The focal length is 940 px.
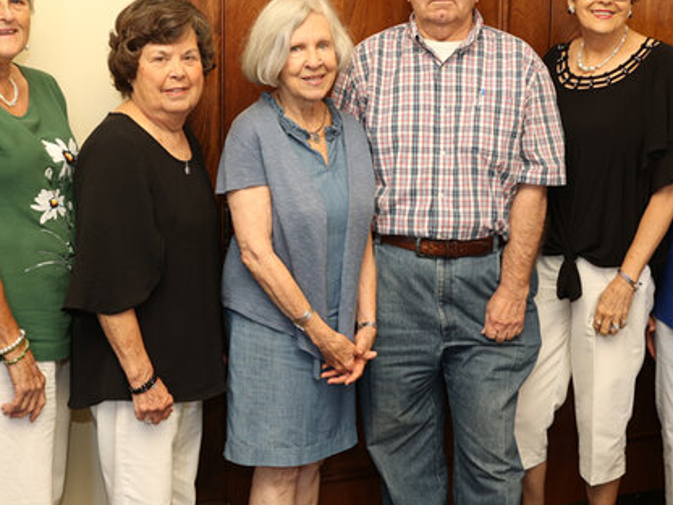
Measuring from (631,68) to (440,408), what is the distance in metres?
1.01

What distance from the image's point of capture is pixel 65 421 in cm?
218

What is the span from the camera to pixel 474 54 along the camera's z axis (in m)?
2.30

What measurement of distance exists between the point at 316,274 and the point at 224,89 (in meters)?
0.63

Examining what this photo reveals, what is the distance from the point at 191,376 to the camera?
212 cm

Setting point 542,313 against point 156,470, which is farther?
point 542,313

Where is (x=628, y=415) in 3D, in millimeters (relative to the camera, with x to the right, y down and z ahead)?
(800, 445, 2563)

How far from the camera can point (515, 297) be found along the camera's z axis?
7.65 feet

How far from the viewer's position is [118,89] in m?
2.15

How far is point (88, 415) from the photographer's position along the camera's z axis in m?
2.41

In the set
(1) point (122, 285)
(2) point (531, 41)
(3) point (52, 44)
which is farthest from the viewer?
(2) point (531, 41)

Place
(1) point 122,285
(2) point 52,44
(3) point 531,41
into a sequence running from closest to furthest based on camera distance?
1. (1) point 122,285
2. (2) point 52,44
3. (3) point 531,41

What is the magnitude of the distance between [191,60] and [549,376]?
50.3 inches

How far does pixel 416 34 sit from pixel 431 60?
0.08 m

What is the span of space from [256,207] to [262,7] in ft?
2.15

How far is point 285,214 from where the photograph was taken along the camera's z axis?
213 cm

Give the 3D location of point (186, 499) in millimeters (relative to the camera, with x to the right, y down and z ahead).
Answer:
(-356, 588, 2252)

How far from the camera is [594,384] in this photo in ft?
8.22

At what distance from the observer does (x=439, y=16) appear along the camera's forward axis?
227 cm

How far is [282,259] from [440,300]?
0.42 meters

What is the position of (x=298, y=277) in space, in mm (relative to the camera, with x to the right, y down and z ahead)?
(-87, 57, 2165)

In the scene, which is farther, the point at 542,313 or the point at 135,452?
the point at 542,313

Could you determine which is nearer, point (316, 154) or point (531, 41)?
point (316, 154)
